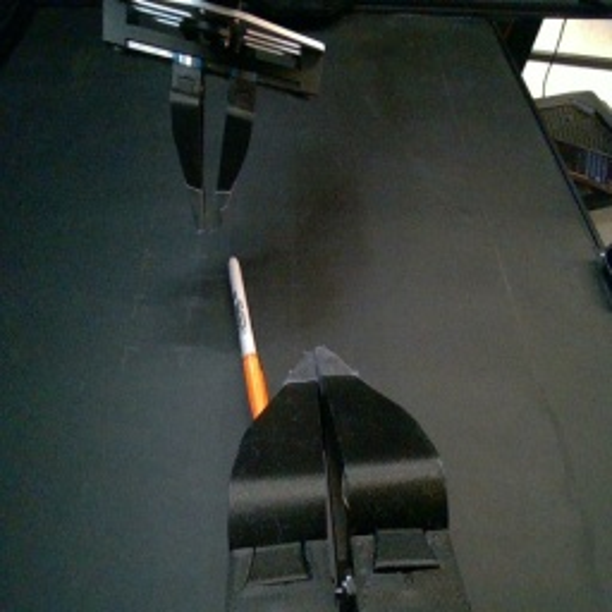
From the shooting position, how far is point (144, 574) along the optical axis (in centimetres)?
24.9

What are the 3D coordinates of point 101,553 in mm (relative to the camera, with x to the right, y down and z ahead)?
(-140, 125, 254)

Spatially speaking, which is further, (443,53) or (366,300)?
(443,53)

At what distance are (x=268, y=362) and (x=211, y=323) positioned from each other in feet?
0.20

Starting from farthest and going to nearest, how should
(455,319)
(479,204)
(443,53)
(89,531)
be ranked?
(443,53) → (479,204) → (455,319) → (89,531)

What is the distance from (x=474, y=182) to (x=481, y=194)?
0.61 inches

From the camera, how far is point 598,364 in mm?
329

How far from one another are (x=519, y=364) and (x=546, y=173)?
0.703 feet

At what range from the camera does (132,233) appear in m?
0.38

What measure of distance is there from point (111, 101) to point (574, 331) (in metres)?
0.56

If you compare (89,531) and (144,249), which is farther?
(144,249)

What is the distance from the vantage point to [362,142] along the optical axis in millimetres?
448

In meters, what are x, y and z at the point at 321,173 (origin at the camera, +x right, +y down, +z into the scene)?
(0.018, -0.116, 0.423)

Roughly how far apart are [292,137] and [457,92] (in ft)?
0.77

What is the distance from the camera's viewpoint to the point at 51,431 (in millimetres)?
289

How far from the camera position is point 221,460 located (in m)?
0.28

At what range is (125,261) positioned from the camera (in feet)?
1.19

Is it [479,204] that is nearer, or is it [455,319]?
[455,319]

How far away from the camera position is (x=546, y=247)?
387 millimetres

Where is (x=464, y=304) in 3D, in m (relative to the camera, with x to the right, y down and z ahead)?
(0.150, -0.004, 0.352)

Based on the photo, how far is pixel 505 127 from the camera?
0.47 meters

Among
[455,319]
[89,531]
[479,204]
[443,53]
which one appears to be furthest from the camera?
[443,53]

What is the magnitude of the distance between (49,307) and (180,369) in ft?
0.45
